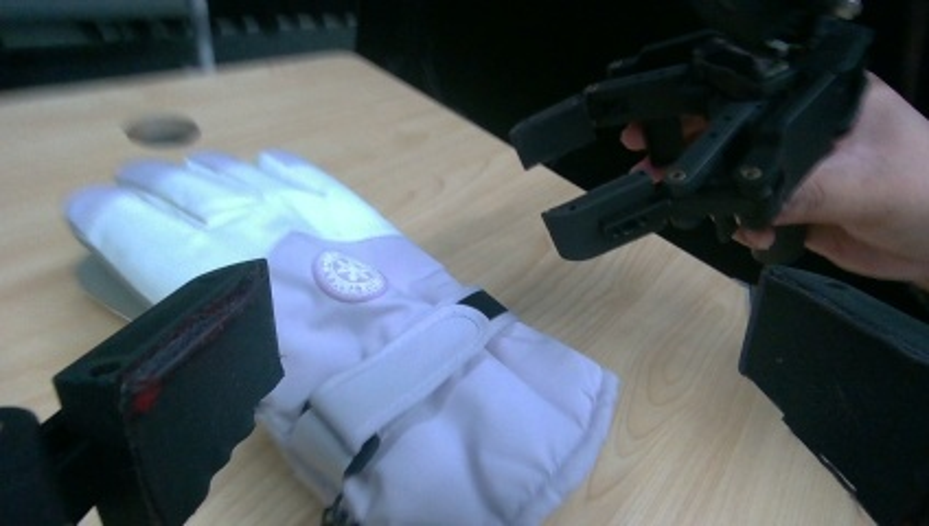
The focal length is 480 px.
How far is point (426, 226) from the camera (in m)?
0.345
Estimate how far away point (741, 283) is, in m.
0.377
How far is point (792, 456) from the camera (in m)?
0.261
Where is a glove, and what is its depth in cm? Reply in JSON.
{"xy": [437, 410], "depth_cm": 16.8}
